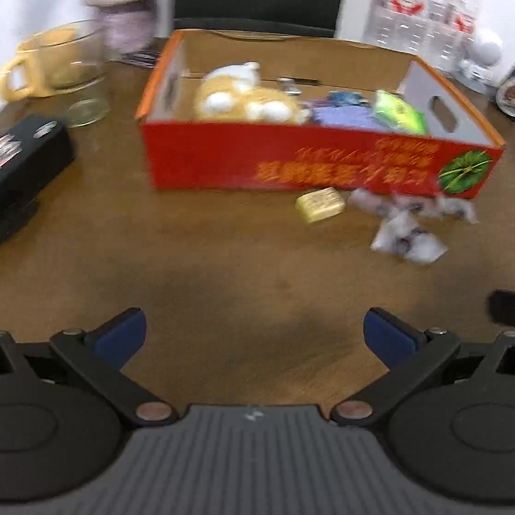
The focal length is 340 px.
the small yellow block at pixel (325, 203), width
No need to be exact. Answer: Approx. 1in.
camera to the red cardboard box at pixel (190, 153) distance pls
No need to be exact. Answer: Approx. 10in.
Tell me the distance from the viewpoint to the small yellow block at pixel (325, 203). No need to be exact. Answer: Approx. 11in.
